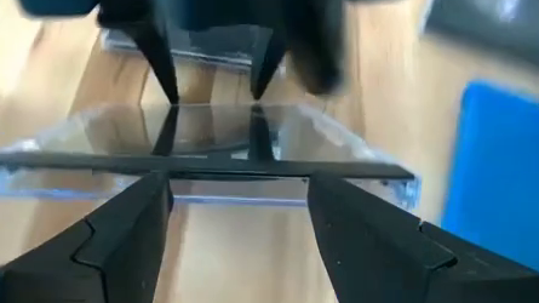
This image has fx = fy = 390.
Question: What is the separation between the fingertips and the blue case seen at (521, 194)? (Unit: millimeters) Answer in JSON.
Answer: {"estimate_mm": 183}

